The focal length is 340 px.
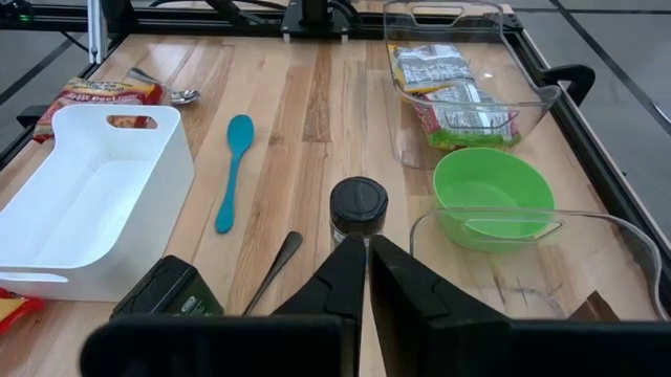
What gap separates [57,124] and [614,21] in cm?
379.0

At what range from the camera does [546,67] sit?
54.6 centimetres

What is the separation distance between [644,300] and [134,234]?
1.532ft

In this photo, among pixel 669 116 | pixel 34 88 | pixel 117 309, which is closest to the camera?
pixel 117 309

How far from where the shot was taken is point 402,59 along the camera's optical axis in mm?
536

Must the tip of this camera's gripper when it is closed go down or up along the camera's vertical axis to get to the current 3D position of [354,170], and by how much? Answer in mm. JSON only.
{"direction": "up", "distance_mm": 44}

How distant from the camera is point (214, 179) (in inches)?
16.19

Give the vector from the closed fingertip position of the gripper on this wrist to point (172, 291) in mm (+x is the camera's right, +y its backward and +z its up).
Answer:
(-124, -126, -52)

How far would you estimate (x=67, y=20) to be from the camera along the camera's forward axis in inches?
26.06

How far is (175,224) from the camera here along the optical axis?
0.37 m

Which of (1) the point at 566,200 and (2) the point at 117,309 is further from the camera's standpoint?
(1) the point at 566,200

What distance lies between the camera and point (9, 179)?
0.41 meters

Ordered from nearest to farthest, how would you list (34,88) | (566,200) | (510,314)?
(510,314) → (566,200) → (34,88)

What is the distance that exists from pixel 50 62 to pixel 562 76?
34.69 inches

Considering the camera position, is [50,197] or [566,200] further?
[566,200]

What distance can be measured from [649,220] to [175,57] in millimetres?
715

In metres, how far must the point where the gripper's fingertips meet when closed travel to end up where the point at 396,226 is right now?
0.27

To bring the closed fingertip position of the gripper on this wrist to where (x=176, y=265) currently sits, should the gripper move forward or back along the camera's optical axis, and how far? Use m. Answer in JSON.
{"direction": "forward", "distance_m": 0.137}

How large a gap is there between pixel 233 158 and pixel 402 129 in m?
0.23

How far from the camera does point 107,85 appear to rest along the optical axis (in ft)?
1.52

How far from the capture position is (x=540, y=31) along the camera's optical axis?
266.5 cm

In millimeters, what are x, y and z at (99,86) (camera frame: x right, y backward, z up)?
(-322, -457, 142)

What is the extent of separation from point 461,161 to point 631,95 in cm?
248.6

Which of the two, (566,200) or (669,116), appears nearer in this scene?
(566,200)

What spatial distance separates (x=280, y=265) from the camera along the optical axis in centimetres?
33.6

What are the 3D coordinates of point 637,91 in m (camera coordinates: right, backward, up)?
(1.909, -2.115, 0.624)

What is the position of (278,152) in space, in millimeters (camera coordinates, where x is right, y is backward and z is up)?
(-74, -442, 50)
